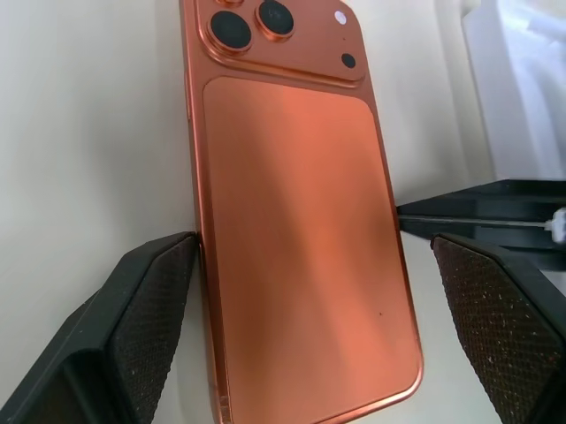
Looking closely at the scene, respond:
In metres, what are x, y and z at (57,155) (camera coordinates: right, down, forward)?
(-0.061, -0.015, 0.093)

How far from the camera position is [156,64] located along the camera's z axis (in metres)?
0.11

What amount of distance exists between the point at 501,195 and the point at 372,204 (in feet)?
0.14

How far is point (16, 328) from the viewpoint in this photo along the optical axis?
0.265 feet

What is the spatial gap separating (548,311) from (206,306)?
7.2cm

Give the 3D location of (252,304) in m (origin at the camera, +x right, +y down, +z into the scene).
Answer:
(-0.008, 0.024, 0.091)

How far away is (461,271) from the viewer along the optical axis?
8.6 cm

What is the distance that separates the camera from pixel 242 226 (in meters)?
0.09

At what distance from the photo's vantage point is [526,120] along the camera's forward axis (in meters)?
0.18

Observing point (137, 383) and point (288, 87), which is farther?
point (288, 87)

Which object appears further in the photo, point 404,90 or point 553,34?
point 553,34

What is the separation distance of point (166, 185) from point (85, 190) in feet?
0.07

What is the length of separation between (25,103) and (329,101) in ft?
0.29

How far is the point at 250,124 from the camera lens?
0.335 ft

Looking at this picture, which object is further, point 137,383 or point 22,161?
point 22,161

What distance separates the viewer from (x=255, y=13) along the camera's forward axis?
0.362 feet

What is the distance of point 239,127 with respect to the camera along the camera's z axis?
0.329ft

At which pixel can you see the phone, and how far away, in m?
(295, 229), 0.102 m
